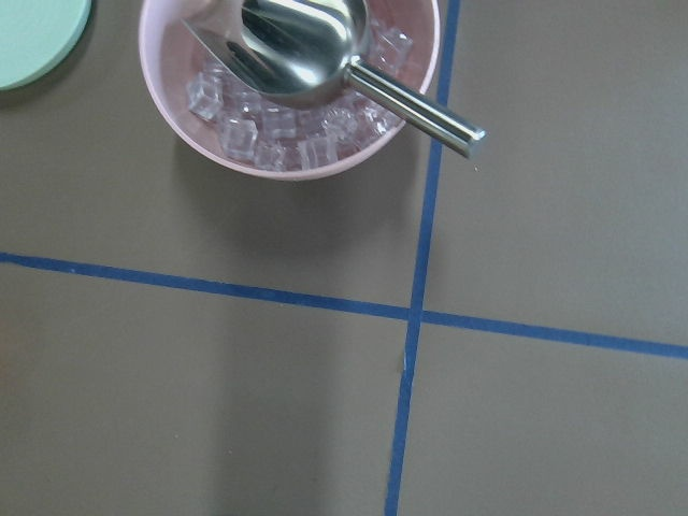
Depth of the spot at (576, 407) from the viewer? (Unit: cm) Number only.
39.1

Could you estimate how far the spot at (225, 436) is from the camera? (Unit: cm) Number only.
40.1

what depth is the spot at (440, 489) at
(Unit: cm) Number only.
39.0

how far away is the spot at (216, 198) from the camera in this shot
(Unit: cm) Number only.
41.9

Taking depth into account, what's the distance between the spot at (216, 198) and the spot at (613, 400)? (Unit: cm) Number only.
35.9

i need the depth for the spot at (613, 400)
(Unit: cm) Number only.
39.0

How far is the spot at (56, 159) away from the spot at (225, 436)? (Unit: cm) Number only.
27.7

